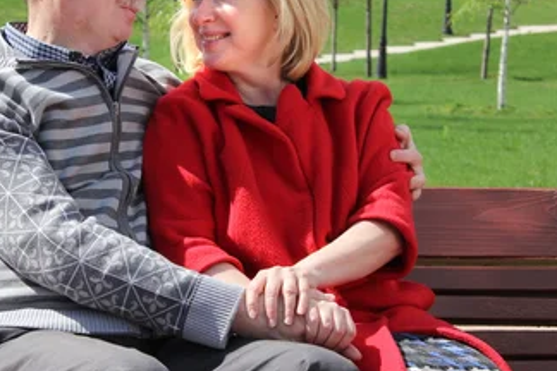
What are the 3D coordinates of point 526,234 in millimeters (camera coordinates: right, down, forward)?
(711, 140, 3969)

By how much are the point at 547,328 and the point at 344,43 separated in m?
42.8

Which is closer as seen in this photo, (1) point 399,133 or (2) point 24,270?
(2) point 24,270

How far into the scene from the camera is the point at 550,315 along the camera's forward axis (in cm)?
401

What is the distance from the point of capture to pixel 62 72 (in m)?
3.23

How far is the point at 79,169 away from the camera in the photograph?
319 cm

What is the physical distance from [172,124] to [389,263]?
0.63m

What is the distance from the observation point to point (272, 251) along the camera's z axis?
127 inches

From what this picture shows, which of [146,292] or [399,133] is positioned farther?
[399,133]

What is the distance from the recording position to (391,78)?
122 feet

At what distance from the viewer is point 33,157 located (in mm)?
3052

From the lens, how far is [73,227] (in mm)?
2960

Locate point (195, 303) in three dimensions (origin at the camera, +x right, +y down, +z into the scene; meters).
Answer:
(-0.18, 0.25, 2.97)

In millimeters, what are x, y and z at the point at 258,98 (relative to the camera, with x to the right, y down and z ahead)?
(-50, -221, 3500)

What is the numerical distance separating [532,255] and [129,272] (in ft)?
4.82

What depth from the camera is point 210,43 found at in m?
3.42

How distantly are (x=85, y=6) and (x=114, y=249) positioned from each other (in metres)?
0.67

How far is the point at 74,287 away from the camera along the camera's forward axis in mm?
2961

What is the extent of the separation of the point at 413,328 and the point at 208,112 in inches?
28.1

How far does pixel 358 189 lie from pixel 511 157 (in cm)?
1424
